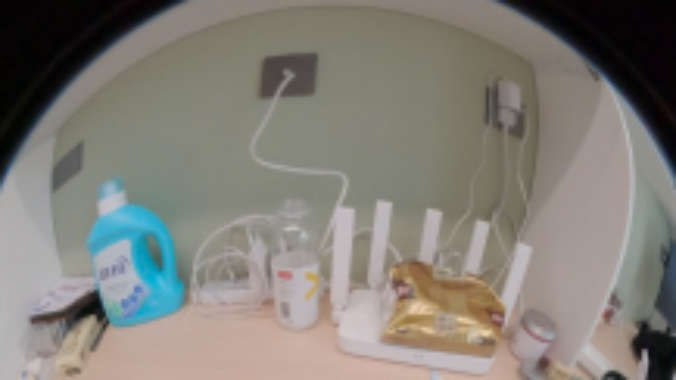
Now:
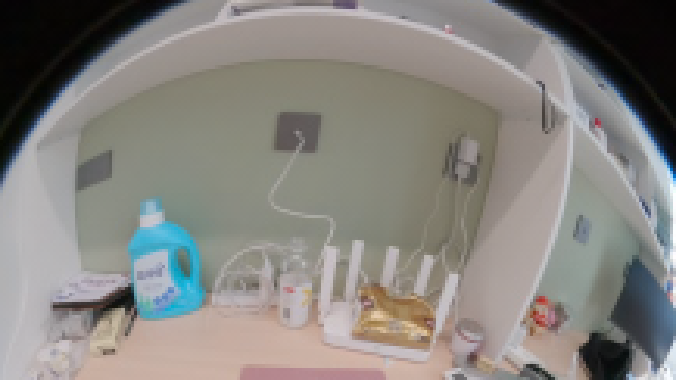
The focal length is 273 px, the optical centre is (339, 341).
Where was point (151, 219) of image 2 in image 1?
[110, 203]
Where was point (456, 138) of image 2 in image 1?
[492, 82]
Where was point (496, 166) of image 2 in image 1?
[542, 119]
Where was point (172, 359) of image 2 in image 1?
out of view
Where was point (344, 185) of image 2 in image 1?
[357, 132]
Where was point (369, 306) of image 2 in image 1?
[405, 295]
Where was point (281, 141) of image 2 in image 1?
[267, 87]
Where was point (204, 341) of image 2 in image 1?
[175, 354]
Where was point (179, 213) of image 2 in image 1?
[150, 194]
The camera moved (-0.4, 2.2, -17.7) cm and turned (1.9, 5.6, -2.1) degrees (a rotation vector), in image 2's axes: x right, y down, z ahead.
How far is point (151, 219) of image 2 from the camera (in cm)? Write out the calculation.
Match in image 1: (110, 203)
Lens distortion: too large to triangulate
Estimated depth ≈ 41.2 cm
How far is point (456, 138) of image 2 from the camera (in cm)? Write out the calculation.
Match in image 1: (492, 82)
Lens distortion: too large to triangulate
Estimated depth ≈ 44.7 cm
